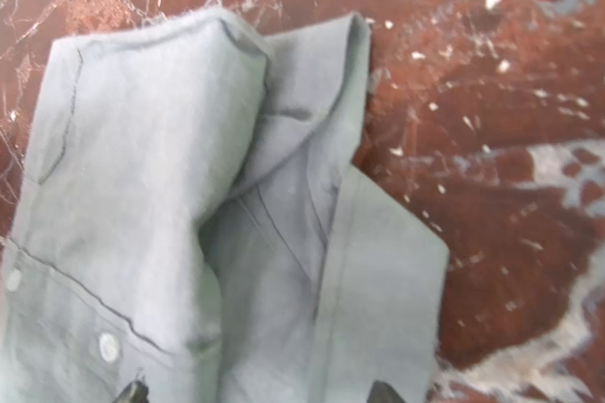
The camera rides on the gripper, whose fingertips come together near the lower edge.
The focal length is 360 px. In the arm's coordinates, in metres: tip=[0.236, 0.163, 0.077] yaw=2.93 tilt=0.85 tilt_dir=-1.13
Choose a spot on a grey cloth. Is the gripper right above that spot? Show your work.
Grey cloth: pixel (282, 249)
Going straight down, the gripper lands at: (336, 349)
Offset right in the image ≈ -0.026 m
Offset up in the image ≈ 0.037 m
Image right, in the arm's axes = (cos(yaw), sin(yaw)) = (cos(2.93), sin(2.93)) = (-0.978, 0.210)
Image up, in the arm's axes = (-sin(yaw), cos(yaw)) = (-0.210, -0.978)
Move = offset right × image right + offset up × image up = -0.026 × (-0.978, 0.210) + 0.037 × (-0.210, -0.978) = (0.018, -0.042) m
New position = tip + move = (0.236, 0.163) + (0.018, -0.042) = (0.254, 0.121) m
Distance to move = √(0.018² + (-0.042)²) = 0.046 m
Lined up (within 0.02 m)? 0.046 ≥ 0.02, so no
